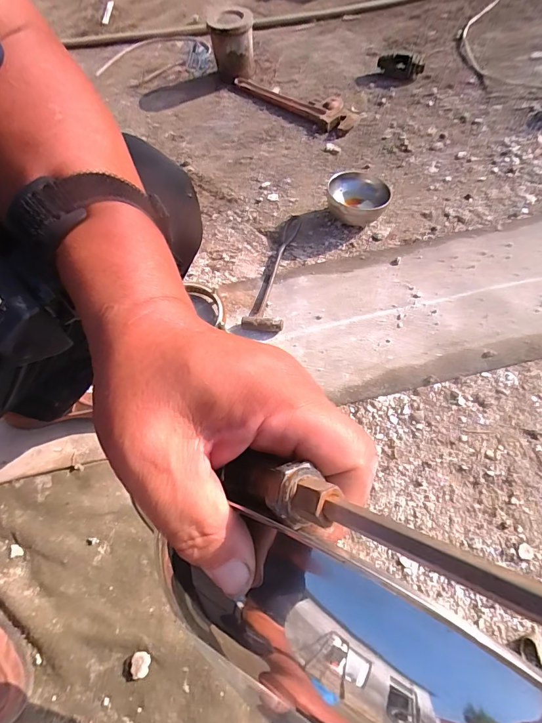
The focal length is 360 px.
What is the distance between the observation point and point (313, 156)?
921 millimetres

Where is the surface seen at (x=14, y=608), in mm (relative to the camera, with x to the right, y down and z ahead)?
(-333, 321, 474)

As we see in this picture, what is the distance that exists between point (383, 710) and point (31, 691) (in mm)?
510

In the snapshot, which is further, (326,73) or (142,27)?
(142,27)

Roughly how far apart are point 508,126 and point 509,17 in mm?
333

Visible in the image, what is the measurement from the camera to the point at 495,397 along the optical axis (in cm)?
56.7

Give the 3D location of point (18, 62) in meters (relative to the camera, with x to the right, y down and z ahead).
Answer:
(-0.137, -0.162, 0.198)

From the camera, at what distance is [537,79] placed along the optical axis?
2.766 ft

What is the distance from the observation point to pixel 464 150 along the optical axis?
31.87 inches

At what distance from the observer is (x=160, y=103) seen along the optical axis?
1.140 meters

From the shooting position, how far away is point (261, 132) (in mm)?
1002

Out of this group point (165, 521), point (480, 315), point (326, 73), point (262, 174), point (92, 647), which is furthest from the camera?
point (326, 73)

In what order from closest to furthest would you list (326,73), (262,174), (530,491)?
(530,491)
(262,174)
(326,73)

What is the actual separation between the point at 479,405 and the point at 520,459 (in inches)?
3.54

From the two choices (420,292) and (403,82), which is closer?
(420,292)

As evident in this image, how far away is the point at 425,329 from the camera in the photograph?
63.7cm

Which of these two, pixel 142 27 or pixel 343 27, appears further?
pixel 142 27

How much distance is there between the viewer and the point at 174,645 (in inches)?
17.47

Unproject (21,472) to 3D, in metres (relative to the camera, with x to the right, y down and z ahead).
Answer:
(-0.386, 0.172, 0.565)

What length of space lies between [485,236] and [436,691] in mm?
758

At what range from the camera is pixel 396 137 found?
868 mm

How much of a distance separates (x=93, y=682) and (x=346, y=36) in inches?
64.62

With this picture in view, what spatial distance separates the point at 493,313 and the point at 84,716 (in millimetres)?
801
